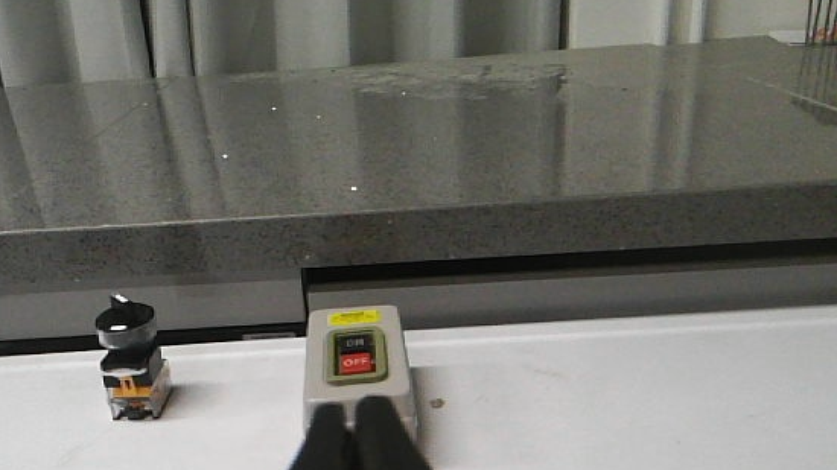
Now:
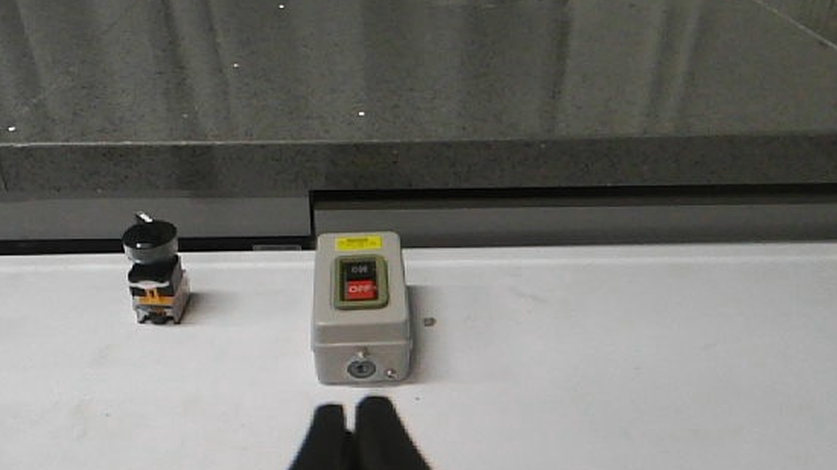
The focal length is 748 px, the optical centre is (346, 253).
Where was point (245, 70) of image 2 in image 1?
[235, 160]
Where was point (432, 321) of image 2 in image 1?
[441, 403]
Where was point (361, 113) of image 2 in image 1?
[353, 188]
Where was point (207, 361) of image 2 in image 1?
[187, 456]
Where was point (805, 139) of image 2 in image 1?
[827, 188]
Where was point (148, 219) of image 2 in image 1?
[123, 300]
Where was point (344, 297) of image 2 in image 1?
[338, 371]
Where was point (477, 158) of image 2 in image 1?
[477, 226]
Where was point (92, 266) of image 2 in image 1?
[66, 365]
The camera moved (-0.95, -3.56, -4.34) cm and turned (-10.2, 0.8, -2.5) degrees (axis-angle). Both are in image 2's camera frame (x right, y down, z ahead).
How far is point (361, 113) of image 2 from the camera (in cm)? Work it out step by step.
Match in image 1: (353, 188)
Lens distortion: small
With the camera's turn undone = (353, 188) rotated by (10.2, -0.8, 2.5) degrees = (348, 50)
Shift in y = 50 − 113 = -63 px
Pixels from centre = 50 − 253 = -203 px
Depth = (focal length × move down − pixels from centre × move ahead) / shift = (748 × (-3.56) − (-203) × (-4.34)) / (-63) = (-2662.88 − 881.02) / (-63) = -3543.9 / (-63) = 56.3 cm
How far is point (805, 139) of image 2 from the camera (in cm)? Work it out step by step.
Match in image 1: (827, 188)
Lens distortion: small
With the camera's turn undone = (827, 188) rotated by (10.2, -0.8, 2.5) degrees = (832, 73)
Shift in y = 73 − 139 = -66 px
Pixels from centre = 73 − 253 = -180 px
Depth = (focal length × move down − pixels from centre × move ahead) / shift = (748 × (-3.56) − (-180) × (-4.34)) / (-66) = (-2662.88 − 781.2) / (-66) = -3444.08 / (-66) = 52.2 cm
